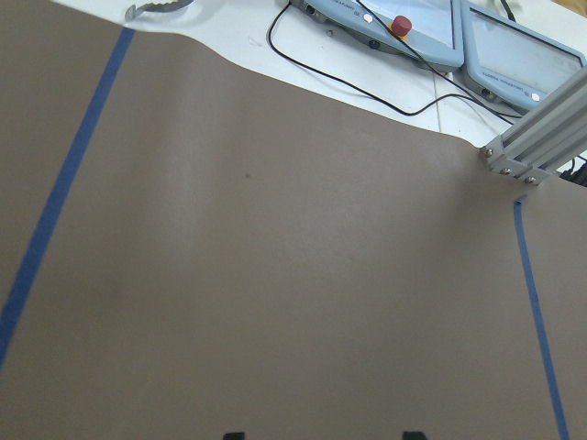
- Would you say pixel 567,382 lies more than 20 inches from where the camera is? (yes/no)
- no
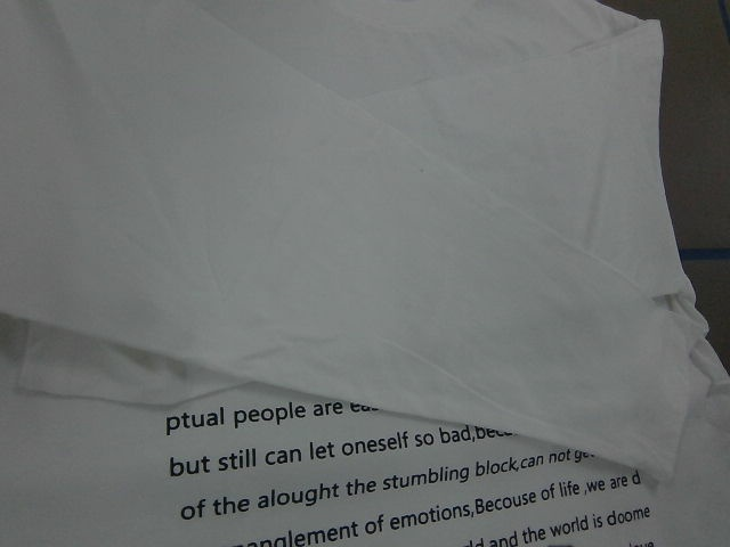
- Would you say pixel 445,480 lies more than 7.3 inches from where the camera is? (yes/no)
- yes
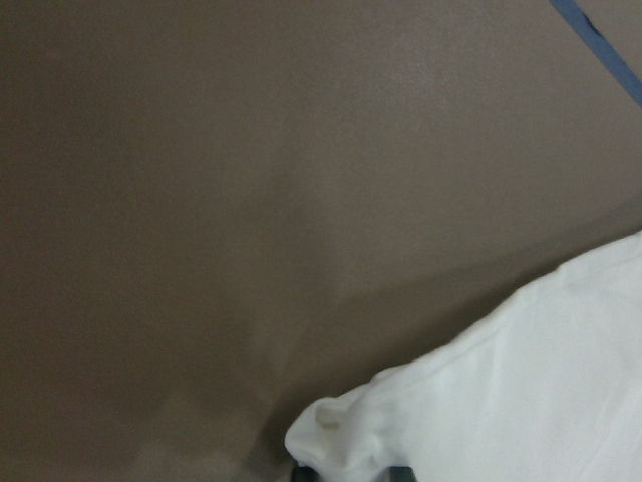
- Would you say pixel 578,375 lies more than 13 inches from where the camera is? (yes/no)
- no
